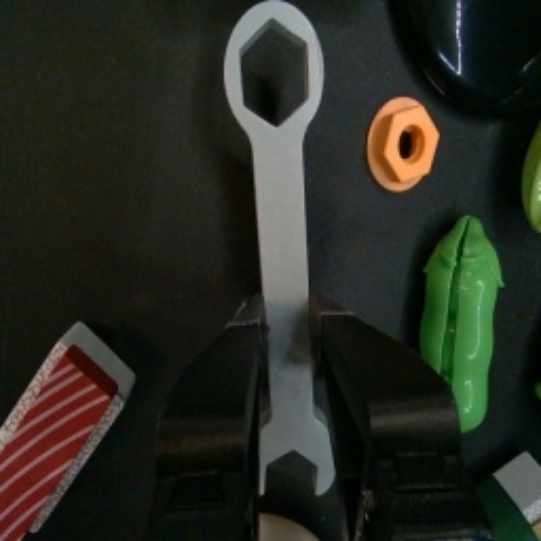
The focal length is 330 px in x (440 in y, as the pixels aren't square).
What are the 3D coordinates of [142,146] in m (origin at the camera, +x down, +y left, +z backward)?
(-0.043, 0.062, -0.157)

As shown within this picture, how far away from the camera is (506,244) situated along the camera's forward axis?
0.190 meters

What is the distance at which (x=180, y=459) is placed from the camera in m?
0.070

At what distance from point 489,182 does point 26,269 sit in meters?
0.243

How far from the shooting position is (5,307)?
15.9 centimetres

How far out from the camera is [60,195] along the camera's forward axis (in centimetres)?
15.5

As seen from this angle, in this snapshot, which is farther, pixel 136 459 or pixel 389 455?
pixel 136 459

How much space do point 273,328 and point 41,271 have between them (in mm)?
118

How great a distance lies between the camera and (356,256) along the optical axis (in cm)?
17.8

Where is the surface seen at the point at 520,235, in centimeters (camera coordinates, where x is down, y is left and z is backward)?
(-1.4, -14.4, -19.1)

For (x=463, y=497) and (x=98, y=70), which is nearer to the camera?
(x=463, y=497)

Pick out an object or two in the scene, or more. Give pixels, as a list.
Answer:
- orange nut (404,144)
- wrench (275,254)
- green pepper (459,318)
- red-striped block (68,415)

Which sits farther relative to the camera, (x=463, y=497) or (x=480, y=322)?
(x=480, y=322)

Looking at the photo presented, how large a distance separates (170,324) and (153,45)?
101 millimetres

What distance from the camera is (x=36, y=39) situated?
0.475ft

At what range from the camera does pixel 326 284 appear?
0.584 feet

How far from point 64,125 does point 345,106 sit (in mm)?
134

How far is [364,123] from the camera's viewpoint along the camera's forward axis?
6.65 inches
